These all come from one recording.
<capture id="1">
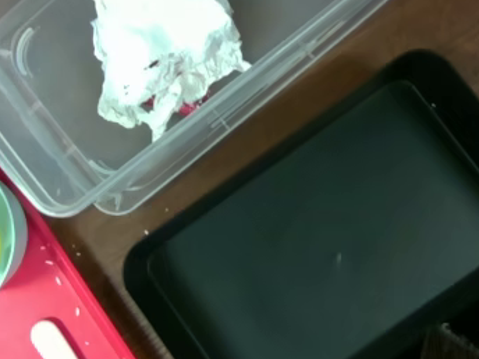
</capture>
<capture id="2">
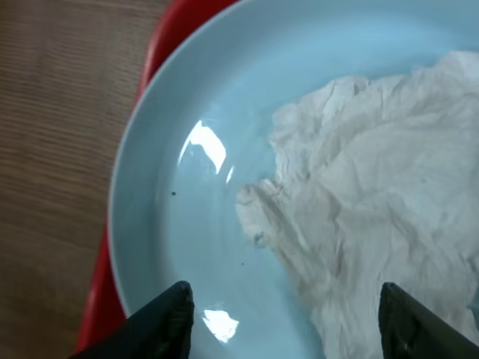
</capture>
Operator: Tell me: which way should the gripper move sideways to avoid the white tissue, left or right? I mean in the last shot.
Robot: left
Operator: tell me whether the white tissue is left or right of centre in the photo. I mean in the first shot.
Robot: left
